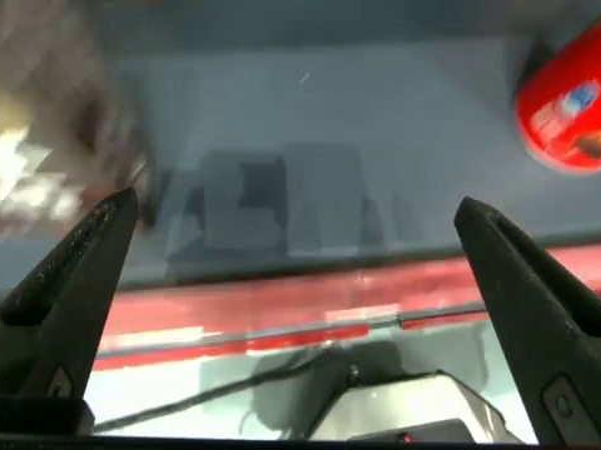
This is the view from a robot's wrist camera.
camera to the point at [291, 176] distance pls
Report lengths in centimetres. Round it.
22 centimetres.
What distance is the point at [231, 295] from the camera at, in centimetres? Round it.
20 centimetres.
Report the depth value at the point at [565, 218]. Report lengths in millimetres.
240 millimetres.
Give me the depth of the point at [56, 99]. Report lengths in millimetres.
98 millimetres.
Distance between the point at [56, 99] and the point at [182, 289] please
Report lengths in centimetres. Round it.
12 centimetres.
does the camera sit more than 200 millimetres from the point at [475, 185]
Yes.
